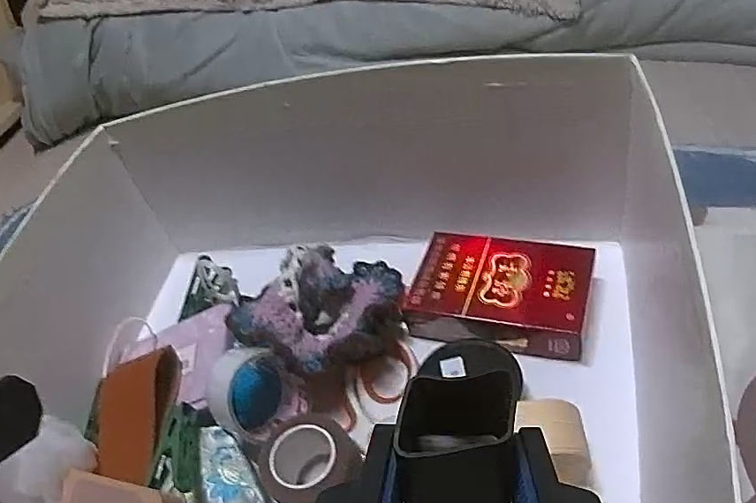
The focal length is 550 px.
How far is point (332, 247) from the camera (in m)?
0.33
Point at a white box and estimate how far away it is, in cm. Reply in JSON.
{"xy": [367, 161], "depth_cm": 27.8}
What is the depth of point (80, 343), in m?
0.26
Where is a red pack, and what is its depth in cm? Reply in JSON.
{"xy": [515, 292], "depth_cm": 26.1}
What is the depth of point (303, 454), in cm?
21.1
